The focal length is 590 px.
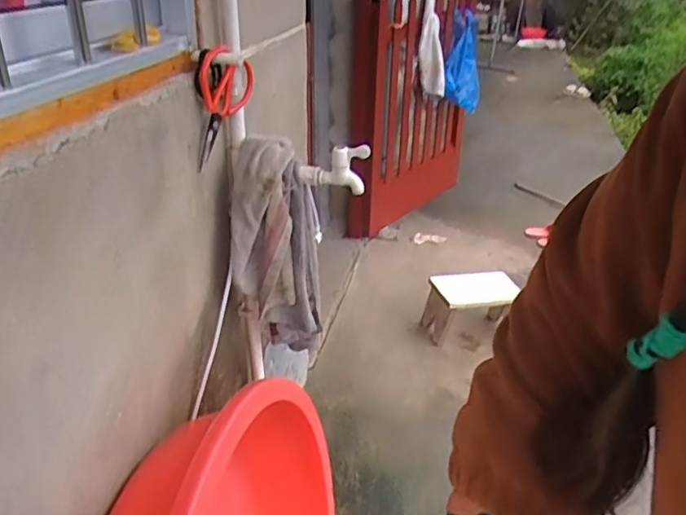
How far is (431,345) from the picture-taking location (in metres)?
2.11

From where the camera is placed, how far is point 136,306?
800mm

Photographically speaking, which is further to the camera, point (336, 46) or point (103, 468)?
point (336, 46)

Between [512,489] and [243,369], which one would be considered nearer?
[512,489]

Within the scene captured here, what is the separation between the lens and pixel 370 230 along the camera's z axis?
287.3 cm

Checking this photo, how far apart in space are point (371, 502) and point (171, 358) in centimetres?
77.5

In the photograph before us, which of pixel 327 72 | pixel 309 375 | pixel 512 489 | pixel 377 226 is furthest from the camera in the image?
pixel 377 226

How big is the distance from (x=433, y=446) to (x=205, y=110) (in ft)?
3.54

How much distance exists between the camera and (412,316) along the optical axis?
232.6 centimetres

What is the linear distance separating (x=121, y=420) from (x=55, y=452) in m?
0.13

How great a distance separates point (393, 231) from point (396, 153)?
398 mm

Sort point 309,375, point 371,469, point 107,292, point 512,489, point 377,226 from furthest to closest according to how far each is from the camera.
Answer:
point 377,226 > point 309,375 > point 371,469 > point 107,292 > point 512,489

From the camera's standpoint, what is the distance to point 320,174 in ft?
3.25

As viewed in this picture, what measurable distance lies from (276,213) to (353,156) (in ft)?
0.53

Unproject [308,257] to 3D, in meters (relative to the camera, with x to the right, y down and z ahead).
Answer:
(-0.064, -0.001, 1.084)

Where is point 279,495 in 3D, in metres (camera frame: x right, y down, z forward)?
(-0.116, 0.434, 1.065)

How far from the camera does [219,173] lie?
0.98 m

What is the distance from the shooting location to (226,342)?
1.17m

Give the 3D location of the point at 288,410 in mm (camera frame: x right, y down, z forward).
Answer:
(-95, 268, 1026)

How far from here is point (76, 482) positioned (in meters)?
0.69

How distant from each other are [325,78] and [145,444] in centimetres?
183.3

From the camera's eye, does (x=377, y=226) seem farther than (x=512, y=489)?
Yes

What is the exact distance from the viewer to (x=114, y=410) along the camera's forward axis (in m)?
0.75
